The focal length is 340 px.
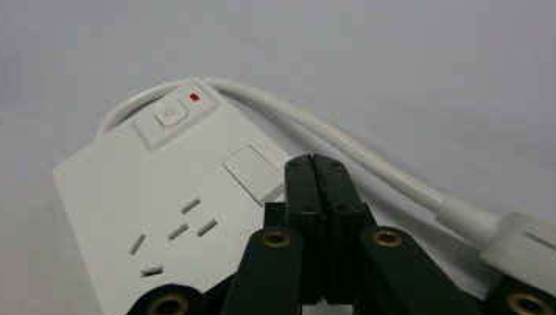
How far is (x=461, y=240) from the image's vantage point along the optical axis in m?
0.122

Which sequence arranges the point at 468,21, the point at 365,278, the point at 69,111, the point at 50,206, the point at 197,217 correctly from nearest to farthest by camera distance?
1. the point at 365,278
2. the point at 197,217
3. the point at 50,206
4. the point at 468,21
5. the point at 69,111

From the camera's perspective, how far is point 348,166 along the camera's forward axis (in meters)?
0.153

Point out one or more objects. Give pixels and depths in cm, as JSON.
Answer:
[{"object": "square push switch", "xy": [170, 114], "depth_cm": 15.9}]

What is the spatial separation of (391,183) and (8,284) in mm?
172

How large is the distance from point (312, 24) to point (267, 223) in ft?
0.596

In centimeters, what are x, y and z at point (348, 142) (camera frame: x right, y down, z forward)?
(2.8, -0.6, 13.5)

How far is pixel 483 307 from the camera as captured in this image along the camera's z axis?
0.186ft

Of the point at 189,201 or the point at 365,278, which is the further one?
the point at 189,201

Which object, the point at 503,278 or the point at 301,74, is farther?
the point at 301,74

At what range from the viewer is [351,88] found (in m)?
0.183

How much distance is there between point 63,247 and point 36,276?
0.051 feet

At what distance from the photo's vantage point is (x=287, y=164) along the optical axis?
0.392ft

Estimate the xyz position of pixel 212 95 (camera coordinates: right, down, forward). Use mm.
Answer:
(-31, -30, 164)

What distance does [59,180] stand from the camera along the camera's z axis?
5.98 inches

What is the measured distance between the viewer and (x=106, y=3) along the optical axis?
0.327 meters

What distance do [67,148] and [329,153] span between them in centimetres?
15.5

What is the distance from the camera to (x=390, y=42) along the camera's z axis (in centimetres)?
20.0
